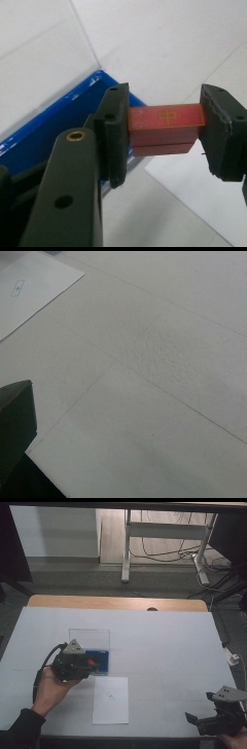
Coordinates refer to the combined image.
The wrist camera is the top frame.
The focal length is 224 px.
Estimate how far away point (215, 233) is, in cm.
16.9
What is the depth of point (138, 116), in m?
0.093
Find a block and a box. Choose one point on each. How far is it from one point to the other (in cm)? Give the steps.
Block: pixel (166, 125), depth ≈ 9.1 cm
Box: pixel (41, 125), depth ≈ 18.6 cm
Offset across the image ≈ 9.7 cm
Depth offset = 18.6 − 9.1 = 9.5 cm
Distance = √(offset across the image² + depth offset²) = √(9.7² + 9.5²) = 13.6 cm
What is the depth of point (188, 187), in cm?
18.4
